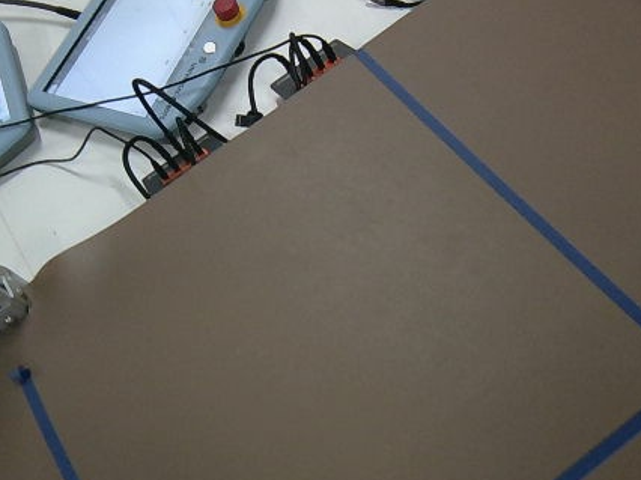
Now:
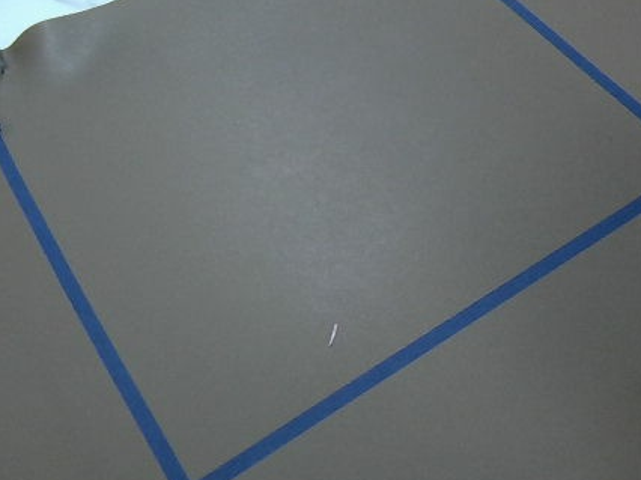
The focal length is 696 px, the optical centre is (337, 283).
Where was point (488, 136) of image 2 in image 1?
[479, 349]
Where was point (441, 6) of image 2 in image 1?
[428, 196]
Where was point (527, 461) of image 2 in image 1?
out of view
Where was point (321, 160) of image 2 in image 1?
[319, 387]
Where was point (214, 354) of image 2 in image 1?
out of view
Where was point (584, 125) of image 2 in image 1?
[576, 330]
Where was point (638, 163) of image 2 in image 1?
[632, 373]
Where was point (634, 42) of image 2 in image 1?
[625, 224]
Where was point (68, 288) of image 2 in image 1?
out of view
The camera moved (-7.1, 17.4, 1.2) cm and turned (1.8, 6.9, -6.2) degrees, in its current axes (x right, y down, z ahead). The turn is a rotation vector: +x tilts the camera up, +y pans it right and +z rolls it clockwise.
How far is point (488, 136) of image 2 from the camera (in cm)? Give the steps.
Same point in image 1: (479, 349)
Lens distortion: small
With the camera's turn undone = (479, 349) rotated by (-1.8, -6.9, 6.2) degrees = (385, 380)
Parallax in y = 380 − 136 = 244 px
Pixels from centre = 380 − 283 = 97 px
Depth = (focal length × move down − pixels from centre × move ahead) / parallax = (696 × 17.4 − 97 × 1.2) / 244 = (12110.4 − 116.4) / 244 = 11994 / 244 = 49.2 cm
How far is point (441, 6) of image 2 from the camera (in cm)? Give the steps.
Same point in image 1: (428, 196)
Lens distortion: small
With the camera's turn undone = (428, 196) rotated by (-1.8, -6.9, 6.2) degrees = (351, 224)
Parallax in y = 224 − 6 = 218 px
Pixels from centre = 224 − 283 = -59 px
Depth = (focal length × move down − pixels from centre × move ahead) / parallax = (696 × 17.4 − (-59) × 1.2) / 218 = (12110.4 − (-70.8)) / 218 = 12181.2 / 218 = 55.9 cm
